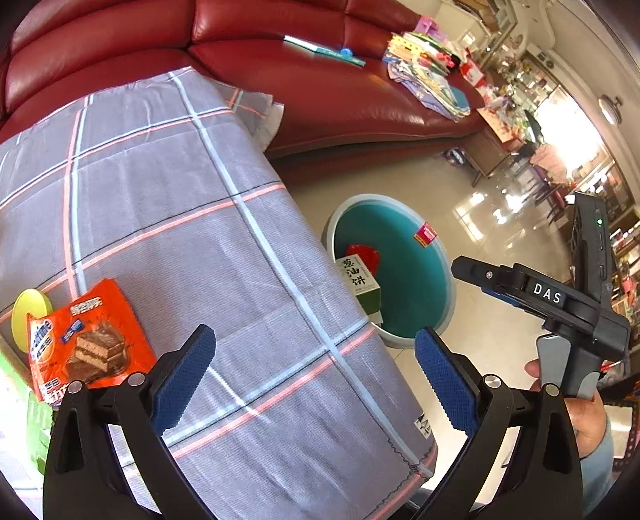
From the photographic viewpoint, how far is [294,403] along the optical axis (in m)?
0.162

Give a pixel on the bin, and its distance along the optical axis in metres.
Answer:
(406, 256), 0.452 metres

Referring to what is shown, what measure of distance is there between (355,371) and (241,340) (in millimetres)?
95

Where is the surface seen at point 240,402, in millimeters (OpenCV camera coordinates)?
(-55, 100, 148)

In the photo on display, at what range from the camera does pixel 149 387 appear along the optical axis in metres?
0.059

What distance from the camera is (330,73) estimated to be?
60.9 centimetres

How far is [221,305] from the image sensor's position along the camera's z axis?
175mm

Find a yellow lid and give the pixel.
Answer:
[30, 309]

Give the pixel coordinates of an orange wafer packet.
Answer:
(91,341)

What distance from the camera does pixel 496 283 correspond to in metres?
0.143

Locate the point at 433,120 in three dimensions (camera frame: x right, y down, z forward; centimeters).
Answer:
(48.6, -59.0, 86.4)

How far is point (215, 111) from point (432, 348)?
34.6cm

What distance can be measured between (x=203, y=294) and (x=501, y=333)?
1.430 meters

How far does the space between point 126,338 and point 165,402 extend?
3.97 inches

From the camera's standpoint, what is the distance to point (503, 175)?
2429 millimetres

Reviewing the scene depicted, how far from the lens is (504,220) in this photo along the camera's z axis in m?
1.714

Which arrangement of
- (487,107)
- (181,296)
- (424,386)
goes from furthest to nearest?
(487,107), (424,386), (181,296)

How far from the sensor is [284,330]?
0.185 metres

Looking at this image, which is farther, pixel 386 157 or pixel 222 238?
pixel 386 157

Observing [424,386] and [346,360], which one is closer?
[346,360]
